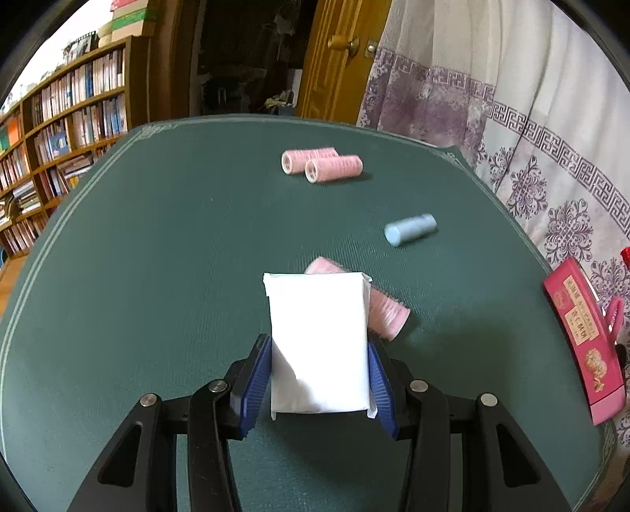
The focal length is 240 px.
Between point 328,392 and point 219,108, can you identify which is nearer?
point 328,392

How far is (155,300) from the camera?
0.473 feet

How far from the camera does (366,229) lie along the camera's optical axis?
0.764 feet

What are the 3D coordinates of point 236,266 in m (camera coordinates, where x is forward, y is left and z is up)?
(0.177, 0.062, 0.008)

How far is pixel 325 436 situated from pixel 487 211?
16.99 inches

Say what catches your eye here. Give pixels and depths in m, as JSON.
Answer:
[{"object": "white pack", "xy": [319, 339], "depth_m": 0.113}]

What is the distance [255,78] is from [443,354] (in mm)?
3307

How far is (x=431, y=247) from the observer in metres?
0.238

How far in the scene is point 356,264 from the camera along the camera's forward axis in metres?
0.201

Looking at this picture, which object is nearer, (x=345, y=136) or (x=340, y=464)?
(x=340, y=464)

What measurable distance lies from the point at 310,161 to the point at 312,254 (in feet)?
0.400

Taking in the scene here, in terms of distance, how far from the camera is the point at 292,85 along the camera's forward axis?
2.843 metres

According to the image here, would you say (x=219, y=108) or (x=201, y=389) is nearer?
(x=201, y=389)

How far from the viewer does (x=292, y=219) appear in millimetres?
220

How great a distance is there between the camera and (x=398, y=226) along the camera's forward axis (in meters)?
0.221

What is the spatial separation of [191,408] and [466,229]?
34.4cm

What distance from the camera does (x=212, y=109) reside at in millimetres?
2246

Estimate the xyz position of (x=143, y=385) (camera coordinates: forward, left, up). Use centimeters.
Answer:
(10.8, 10.7, -6.6)
